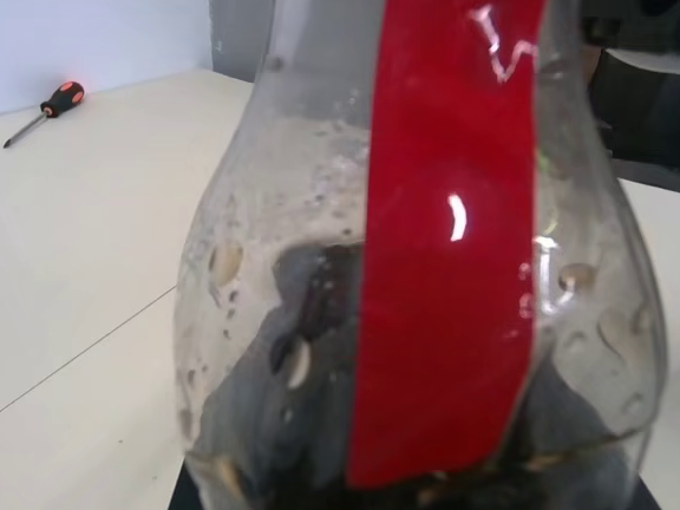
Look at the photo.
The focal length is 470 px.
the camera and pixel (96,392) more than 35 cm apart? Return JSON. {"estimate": false}
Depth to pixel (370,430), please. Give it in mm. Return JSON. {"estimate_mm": 78}
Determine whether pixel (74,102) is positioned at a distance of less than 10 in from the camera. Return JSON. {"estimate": false}
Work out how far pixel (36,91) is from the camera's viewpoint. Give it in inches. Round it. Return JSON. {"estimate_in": 23}
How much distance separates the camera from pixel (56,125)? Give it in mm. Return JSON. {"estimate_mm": 551}
